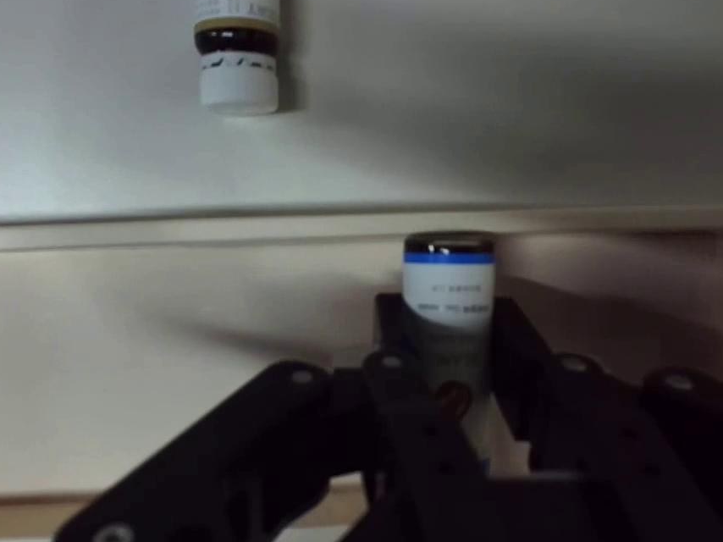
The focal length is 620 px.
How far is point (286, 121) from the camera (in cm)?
18.3
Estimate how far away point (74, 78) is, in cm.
18.0
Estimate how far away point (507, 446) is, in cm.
18.1
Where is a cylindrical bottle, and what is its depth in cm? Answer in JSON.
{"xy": [249, 22], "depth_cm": 16.4}
